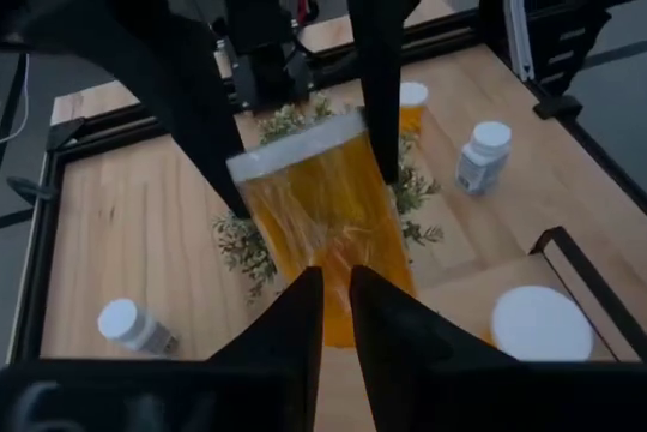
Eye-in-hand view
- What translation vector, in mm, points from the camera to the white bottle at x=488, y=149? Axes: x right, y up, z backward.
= 204, 79, -436
